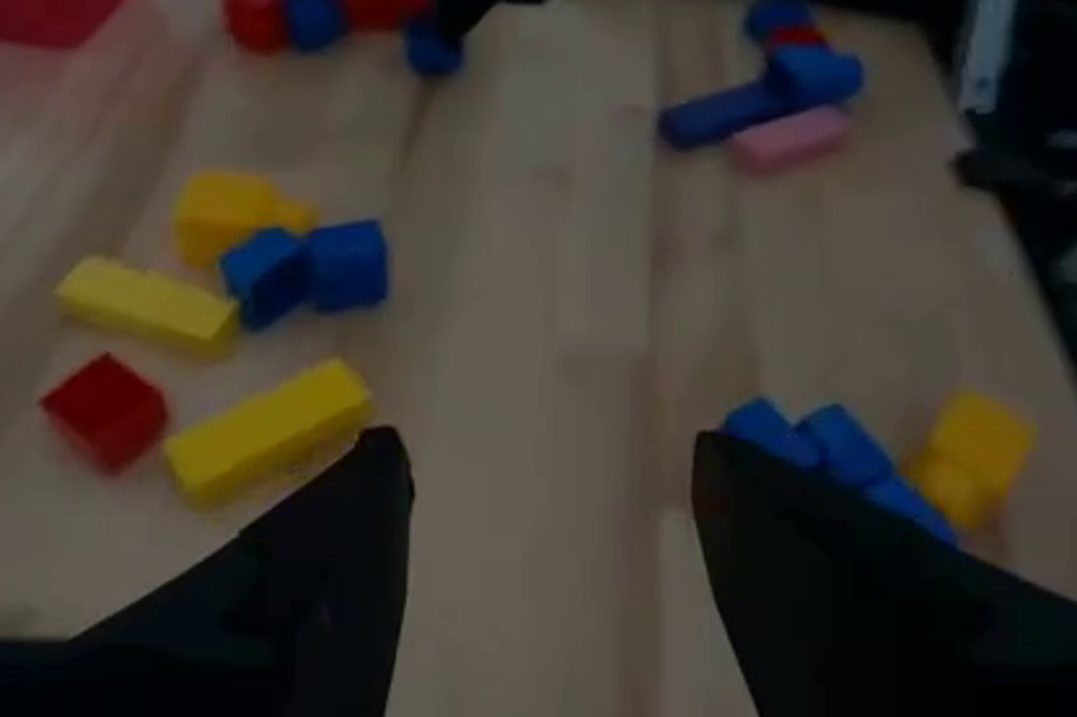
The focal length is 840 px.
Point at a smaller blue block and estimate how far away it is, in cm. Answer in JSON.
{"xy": [855, 459], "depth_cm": 30.8}
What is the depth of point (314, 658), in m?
0.064
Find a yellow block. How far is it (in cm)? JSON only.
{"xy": [309, 412], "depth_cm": 31.9}
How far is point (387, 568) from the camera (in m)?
0.088
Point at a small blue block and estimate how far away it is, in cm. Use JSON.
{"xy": [262, 265], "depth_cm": 34.4}
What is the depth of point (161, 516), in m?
0.303
